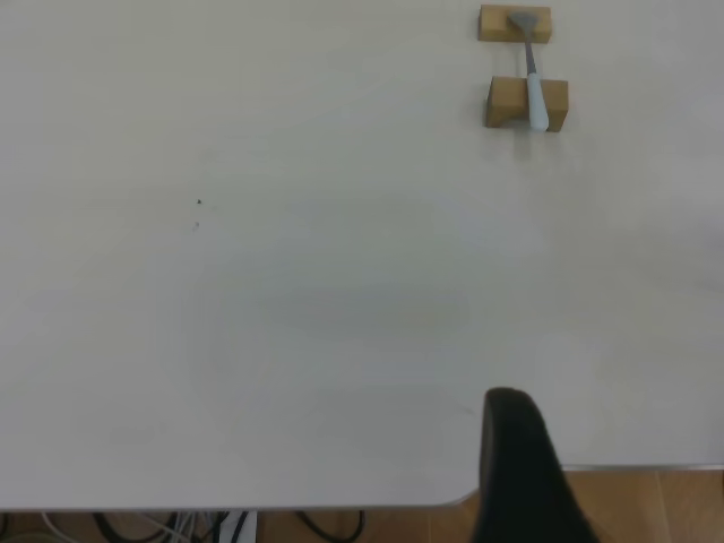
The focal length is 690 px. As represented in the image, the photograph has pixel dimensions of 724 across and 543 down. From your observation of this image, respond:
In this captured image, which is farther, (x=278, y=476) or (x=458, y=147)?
(x=458, y=147)

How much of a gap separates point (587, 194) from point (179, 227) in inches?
12.75

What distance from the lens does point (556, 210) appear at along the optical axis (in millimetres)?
546

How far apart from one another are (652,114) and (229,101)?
1.171ft

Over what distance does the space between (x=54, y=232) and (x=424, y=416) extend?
1.055ft

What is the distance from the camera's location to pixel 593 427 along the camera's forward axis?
0.475 meters

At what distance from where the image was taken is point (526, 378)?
0.490 meters

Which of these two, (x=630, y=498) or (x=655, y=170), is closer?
(x=655, y=170)

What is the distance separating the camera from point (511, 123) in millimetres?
582

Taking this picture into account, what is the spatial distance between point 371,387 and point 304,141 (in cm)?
21.9

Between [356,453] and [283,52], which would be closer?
[356,453]

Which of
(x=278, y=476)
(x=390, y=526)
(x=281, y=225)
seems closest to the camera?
(x=278, y=476)

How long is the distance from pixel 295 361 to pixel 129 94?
28.9cm

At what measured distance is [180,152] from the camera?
0.579 meters

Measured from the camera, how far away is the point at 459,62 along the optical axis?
61.1 cm

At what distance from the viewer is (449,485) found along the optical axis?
461mm

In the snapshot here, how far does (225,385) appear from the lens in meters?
0.494

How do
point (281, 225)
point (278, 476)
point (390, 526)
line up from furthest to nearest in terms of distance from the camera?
point (390, 526) > point (281, 225) > point (278, 476)

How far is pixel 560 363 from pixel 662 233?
0.448 ft

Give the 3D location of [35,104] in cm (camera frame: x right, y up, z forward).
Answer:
(-28.7, 15.1, 60.3)

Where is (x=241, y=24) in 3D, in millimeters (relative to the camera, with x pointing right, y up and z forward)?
(-116, 233, 636)

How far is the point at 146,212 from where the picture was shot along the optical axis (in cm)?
55.5

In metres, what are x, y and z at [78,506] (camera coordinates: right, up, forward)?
(-0.192, -0.150, 0.462)
